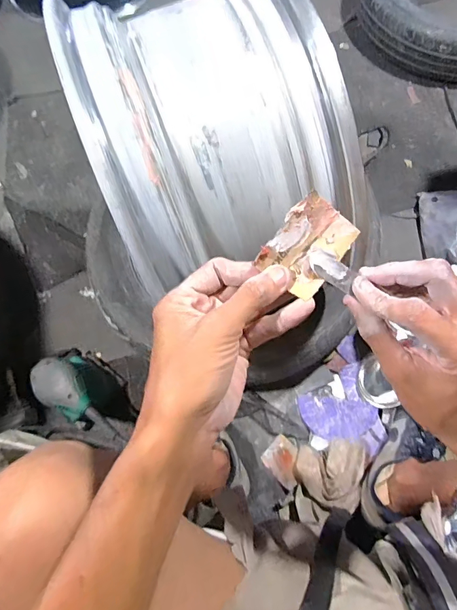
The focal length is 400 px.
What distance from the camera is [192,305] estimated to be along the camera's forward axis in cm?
28.4

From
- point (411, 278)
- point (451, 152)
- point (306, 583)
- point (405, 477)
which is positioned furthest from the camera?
point (451, 152)

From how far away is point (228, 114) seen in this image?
0.37 metres

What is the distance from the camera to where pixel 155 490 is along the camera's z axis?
0.26m

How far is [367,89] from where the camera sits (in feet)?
3.08

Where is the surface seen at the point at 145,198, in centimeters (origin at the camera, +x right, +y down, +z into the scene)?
(-7.4, -10.1, 36.9)

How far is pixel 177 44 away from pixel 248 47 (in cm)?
7.3

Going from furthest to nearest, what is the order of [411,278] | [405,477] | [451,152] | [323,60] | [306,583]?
1. [451,152]
2. [405,477]
3. [306,583]
4. [323,60]
5. [411,278]

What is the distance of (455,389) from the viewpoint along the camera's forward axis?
0.26 metres

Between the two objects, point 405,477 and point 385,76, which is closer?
point 405,477

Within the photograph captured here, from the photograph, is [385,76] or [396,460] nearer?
[396,460]

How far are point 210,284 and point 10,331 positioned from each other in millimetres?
691

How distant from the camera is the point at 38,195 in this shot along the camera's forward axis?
979 millimetres

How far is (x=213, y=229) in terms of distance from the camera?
1.358ft

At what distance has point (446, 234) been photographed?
29.93 inches

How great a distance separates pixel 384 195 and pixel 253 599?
790mm

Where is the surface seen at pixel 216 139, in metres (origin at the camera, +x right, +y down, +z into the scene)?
(-0.010, -0.163, 0.375)

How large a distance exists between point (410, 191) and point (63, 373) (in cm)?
80.7

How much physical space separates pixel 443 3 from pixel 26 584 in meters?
1.43

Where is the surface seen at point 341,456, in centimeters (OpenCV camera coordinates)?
(19.0, 24.1, 66.7)

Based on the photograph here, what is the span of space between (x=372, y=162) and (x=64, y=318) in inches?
29.82

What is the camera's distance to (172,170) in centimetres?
37.8

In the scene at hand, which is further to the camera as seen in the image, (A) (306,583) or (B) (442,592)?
(A) (306,583)
